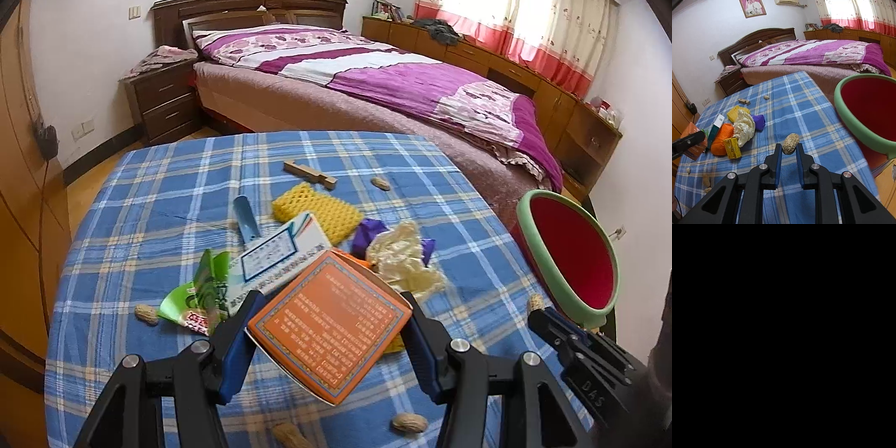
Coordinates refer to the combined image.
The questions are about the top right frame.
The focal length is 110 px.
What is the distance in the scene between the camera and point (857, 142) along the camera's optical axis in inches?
5.59

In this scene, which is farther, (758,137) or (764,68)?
(764,68)

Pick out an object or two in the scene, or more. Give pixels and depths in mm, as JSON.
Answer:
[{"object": "peanut", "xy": [790, 144], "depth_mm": 123}, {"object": "red bin", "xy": [879, 112], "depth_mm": 263}]

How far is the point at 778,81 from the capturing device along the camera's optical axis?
0.414 meters

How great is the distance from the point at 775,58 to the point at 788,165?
4.222ft

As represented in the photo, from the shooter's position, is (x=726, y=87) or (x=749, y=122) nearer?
(x=749, y=122)

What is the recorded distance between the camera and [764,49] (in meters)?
1.793

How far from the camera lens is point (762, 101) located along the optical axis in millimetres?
328

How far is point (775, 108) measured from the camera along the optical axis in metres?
0.281

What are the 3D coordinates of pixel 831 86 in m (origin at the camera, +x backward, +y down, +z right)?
(-0.642, -0.171, 0.310)

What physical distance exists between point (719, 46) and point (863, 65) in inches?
85.81

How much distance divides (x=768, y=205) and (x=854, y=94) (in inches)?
13.47

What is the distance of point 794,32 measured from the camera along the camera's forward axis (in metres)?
2.370

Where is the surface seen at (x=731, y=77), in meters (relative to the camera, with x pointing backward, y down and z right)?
(-1.537, -0.589, -0.869)

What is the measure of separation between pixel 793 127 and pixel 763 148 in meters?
0.073

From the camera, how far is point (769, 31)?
193.6cm

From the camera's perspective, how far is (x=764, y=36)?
6.325 ft
